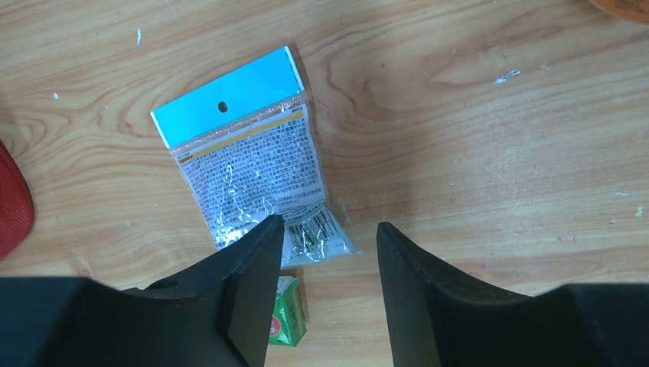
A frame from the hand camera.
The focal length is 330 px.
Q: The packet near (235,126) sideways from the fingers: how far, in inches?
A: Probably 1.8 in to the left.
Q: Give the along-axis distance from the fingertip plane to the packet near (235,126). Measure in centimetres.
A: 3.9 cm ahead.
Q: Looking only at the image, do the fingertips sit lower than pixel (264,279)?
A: No.
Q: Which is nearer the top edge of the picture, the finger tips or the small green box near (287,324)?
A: The finger tips are nearer the top of the picture than the small green box near (287,324).
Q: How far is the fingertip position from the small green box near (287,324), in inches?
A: Estimated at 2.2 in.
